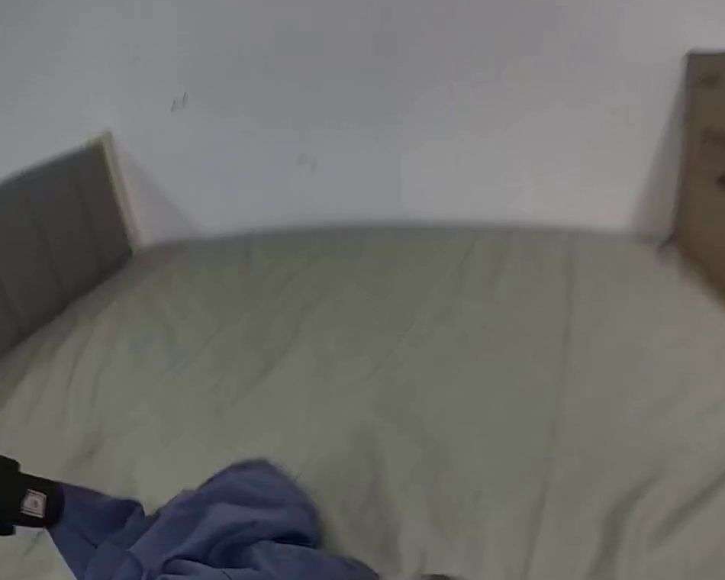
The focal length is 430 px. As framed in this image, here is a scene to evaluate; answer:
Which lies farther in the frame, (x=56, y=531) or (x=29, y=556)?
(x=29, y=556)

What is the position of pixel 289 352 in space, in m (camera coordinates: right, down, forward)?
(-0.099, 0.083, 0.582)

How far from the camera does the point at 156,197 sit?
3.947ft

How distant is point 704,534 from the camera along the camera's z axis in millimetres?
250

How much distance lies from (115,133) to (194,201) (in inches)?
13.36

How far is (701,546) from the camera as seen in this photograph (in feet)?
0.792

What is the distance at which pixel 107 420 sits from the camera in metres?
0.492

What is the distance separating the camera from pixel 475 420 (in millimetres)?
420

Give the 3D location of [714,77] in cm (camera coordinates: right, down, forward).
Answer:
(70.0, -50.5, 65.7)

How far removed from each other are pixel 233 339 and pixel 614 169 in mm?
925

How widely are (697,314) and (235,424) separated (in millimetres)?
727

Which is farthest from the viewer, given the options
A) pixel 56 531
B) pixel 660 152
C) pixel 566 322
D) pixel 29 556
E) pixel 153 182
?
pixel 153 182

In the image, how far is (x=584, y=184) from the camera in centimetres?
96.1

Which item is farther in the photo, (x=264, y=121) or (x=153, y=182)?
(x=153, y=182)

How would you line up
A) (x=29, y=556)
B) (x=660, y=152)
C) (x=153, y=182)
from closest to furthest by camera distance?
1. (x=29, y=556)
2. (x=660, y=152)
3. (x=153, y=182)

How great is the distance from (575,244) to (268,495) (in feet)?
2.712

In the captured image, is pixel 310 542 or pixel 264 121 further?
pixel 264 121

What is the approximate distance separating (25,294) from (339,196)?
0.796 m

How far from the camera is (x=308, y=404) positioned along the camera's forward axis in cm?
47.4

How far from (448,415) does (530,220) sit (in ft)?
2.451

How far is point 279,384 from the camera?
1.693 ft

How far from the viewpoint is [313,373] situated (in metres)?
0.529

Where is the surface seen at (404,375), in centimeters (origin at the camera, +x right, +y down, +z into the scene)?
(5.0, 10.0, 50.6)
